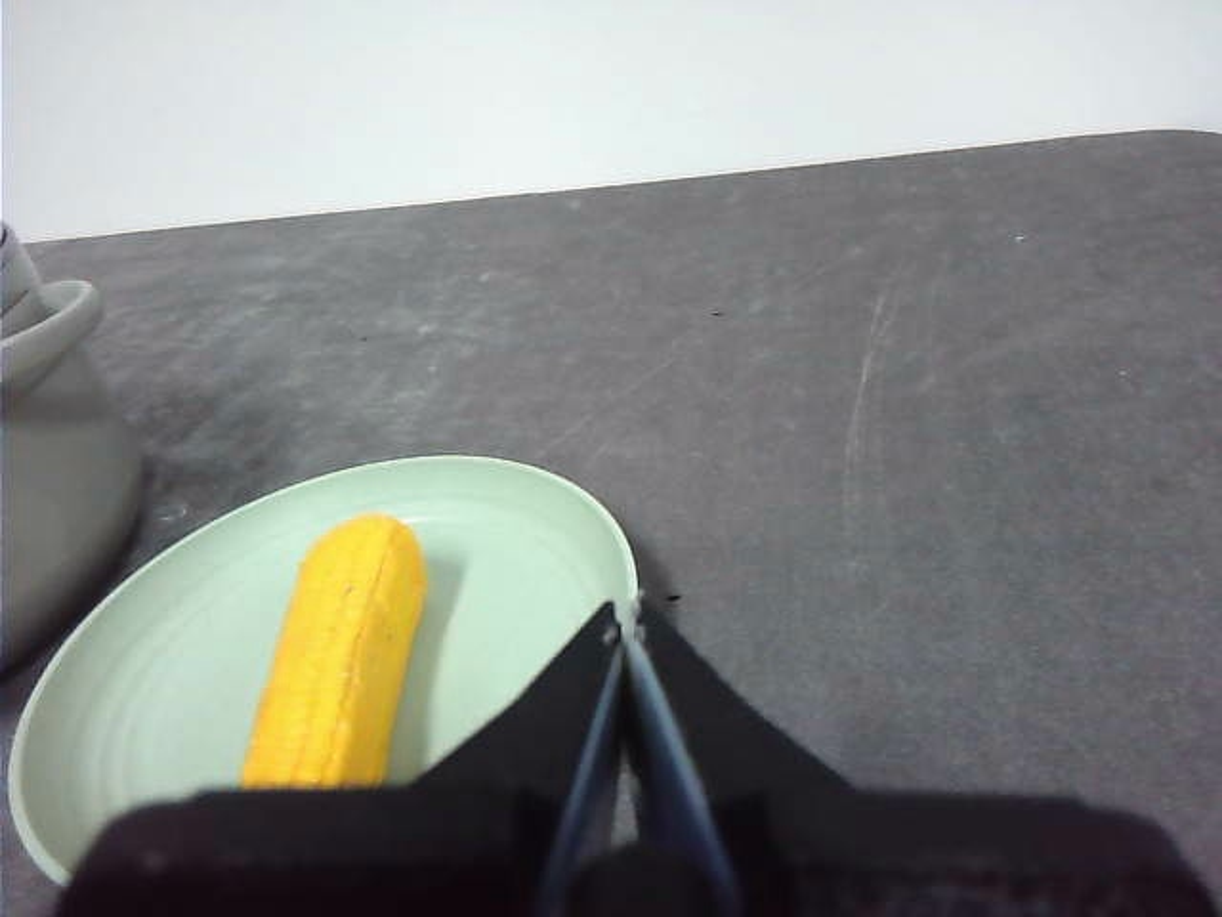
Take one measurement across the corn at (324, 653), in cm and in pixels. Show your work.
Physical size ≈ 3.9 cm
Edges: (278, 643), (403, 671)
Apparent size = sqrt((403 - 278)^2 + (671 - 643)^2) = 128 px
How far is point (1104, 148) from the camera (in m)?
0.655
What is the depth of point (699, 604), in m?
0.307
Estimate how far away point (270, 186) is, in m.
0.799
